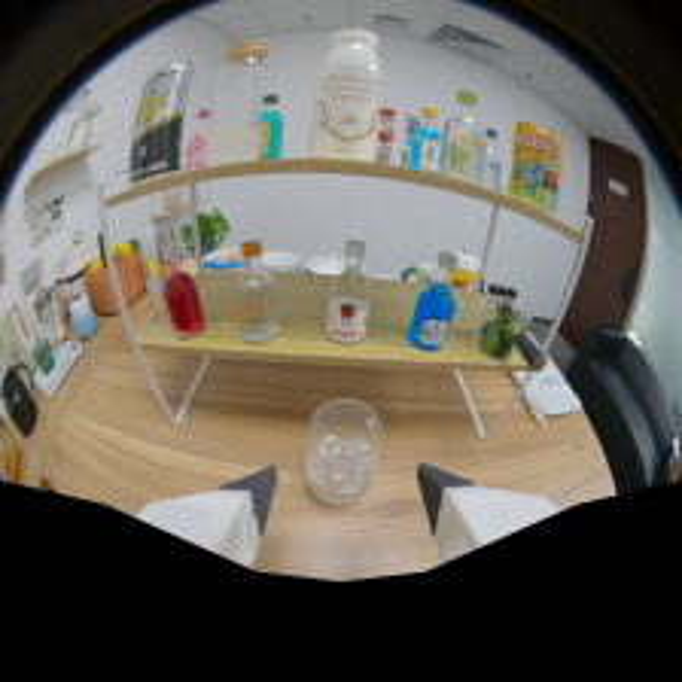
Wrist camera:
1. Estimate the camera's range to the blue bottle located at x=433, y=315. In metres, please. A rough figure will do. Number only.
0.24
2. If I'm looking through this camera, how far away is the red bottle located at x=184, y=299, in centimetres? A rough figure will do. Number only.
23
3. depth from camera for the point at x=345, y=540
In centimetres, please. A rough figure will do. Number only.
24
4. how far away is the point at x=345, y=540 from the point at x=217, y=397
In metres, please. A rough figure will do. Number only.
0.29
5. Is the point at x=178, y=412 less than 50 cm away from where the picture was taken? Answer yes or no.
yes
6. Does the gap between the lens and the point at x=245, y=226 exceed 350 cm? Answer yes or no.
no
